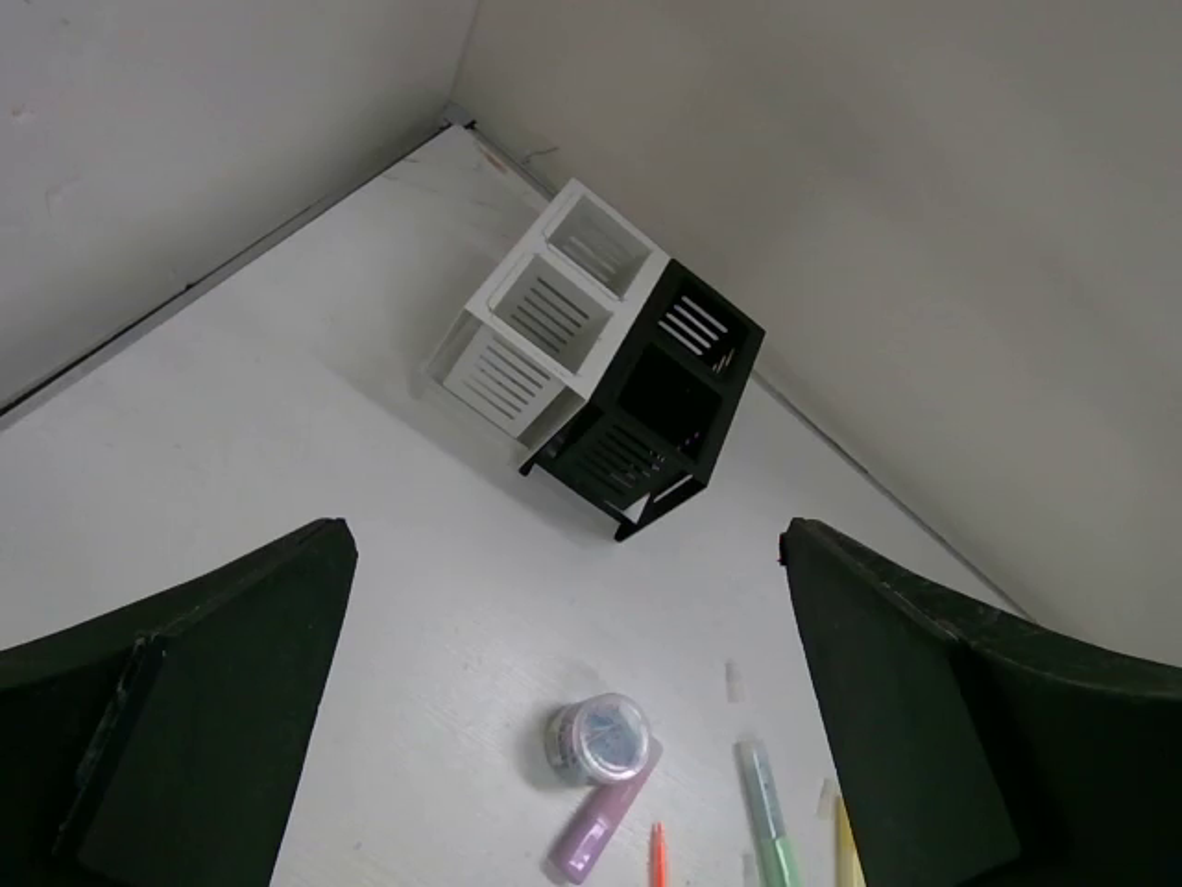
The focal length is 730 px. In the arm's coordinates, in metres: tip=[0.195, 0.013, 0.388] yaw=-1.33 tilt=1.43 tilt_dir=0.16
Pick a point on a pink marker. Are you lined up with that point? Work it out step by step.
Pink marker: at (597, 821)
Where the gripper would land if it went straight down: (298, 753)
Offset right in the image ≈ 0.205 m
Offset up in the image ≈ -0.035 m
Image right, in the arm's axes = (cos(yaw), sin(yaw)) = (cos(-1.33), sin(-1.33)) = (0.238, -0.971)
Image up, in the arm's axes = (-sin(yaw), cos(yaw)) = (0.971, 0.238)
Move = offset right · image right + offset up · image up = 0.205 · (0.238, -0.971) + (-0.035) · (0.971, 0.238) = (0.015, -0.207) m
New position = tip + move = (0.195, 0.013) + (0.015, -0.207) = (0.210, -0.194) m
Length of the move = √(0.015² + (-0.207)²) = 0.208 m
Lined up (within 0.02 m)? 0.208 ≥ 0.02, so no
